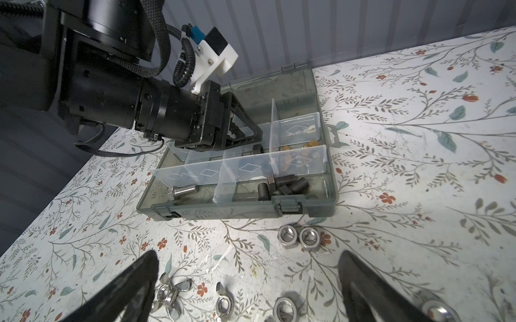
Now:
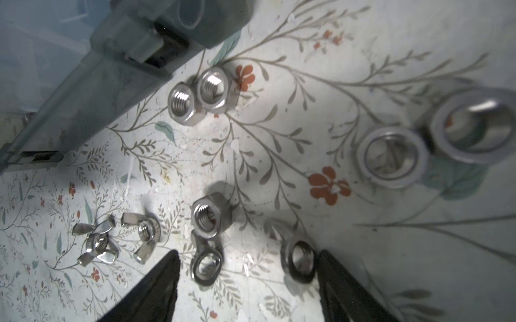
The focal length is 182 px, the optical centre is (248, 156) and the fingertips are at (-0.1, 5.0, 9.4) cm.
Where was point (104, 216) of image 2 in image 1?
[183, 278]
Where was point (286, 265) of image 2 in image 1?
out of view
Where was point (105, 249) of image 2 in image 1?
[172, 306]
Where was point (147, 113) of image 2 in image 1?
[254, 226]
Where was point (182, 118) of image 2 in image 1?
[286, 243]
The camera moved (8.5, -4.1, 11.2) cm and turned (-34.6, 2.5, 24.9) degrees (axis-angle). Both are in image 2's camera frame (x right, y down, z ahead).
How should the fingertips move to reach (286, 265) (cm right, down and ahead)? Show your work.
Same point in image 1: out of view, so can't triangulate
Depth by eye: about 9.4 cm
Right of the camera: about 2.0 cm
Down from the camera: about 5.3 cm
Offset = (right, down, depth) - fingertips = (2.0, 5.3, 9.4) - (-0.1, 5.0, 9.4) = (2.1, 0.3, 0.0) cm
Is that point where the fingertips would close? maybe
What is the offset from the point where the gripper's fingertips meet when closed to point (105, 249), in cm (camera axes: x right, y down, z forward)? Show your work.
Same point in image 1: (172, 306)
Lens distortion: small
With the camera's turn undone = (172, 306) rotated by (34.6, -2.5, -24.9) degrees = (216, 189)
Shift in x = 216 - 105 = 111 px
Pixels from centre = 216 - 248 = -32 px
Depth = (focal length * move right - pixels from centre * move ahead) / shift = (182 * 8.5 - (-32) * 11.2) / 111 = (1547 - (-358.4)) / 111 = 1905.4 / 111 = 17.2 cm
Right of the camera: about -13.6 cm
Down from the camera: about 8.3 cm
Offset = (right, down, depth) - fingertips = (-13.6, 8.3, 17.2) - (-0.1, 5.0, 9.4) = (-13.5, 3.3, 7.8) cm
Is that point where the fingertips would close? no
